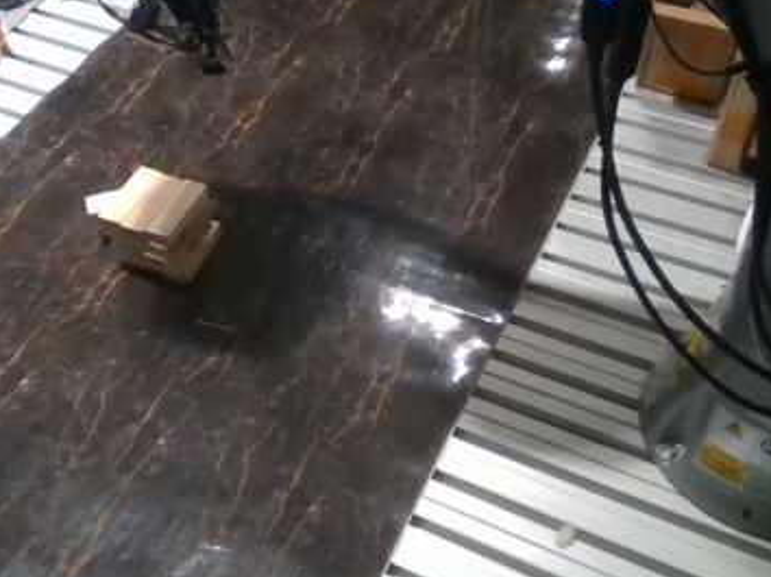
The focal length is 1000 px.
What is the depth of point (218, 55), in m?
0.824
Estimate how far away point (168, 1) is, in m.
0.763
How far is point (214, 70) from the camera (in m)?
0.828
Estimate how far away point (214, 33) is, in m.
0.824
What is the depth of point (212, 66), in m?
0.823
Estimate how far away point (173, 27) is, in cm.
76.1
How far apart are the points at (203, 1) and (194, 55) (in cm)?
4.4
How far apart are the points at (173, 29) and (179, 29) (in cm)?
0.9
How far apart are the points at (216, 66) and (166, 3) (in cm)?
7.9
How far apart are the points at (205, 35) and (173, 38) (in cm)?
4.5
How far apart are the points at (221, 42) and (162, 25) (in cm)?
8.8
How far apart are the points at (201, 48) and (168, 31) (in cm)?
5.6
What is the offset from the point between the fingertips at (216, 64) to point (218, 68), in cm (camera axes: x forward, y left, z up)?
-1.1, -0.3, -0.6
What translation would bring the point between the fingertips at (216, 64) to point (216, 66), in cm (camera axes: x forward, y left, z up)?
-1.5, -0.2, -0.5
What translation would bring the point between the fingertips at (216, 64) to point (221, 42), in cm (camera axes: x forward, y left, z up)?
-1.4, -0.5, 1.5
